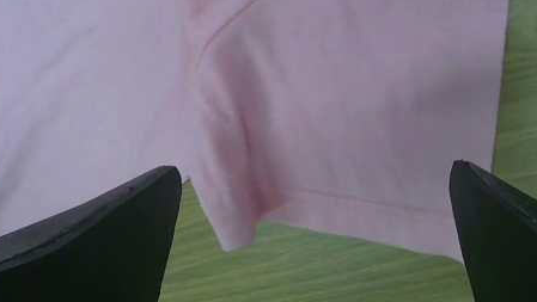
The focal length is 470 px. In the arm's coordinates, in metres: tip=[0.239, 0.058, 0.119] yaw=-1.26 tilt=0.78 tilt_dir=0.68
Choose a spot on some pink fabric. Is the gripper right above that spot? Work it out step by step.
Pink fabric: pixel (260, 8)
Going straight down, the gripper lands at: (385, 122)
Error right in the image ~ -0.067 m
Error up in the image ~ 0.058 m
Image right, in the arm's axes = (cos(yaw), sin(yaw)) = (cos(-1.26), sin(-1.26)) = (0.306, -0.952)
Image up, in the arm's axes = (-sin(yaw), cos(yaw)) = (0.952, 0.306)
Move = error right * image right + error up * image up = -0.067 * (0.306, -0.952) + 0.058 * (0.952, 0.306) = (0.035, 0.082) m
New position = tip + move = (0.239, 0.058) + (0.035, 0.082) = (0.274, 0.140) m
Distance to move = sqrt(0.035**2 + 0.082**2) = 0.089 m
Lined up (within 0.02 m)? 0.089 >= 0.02, so no
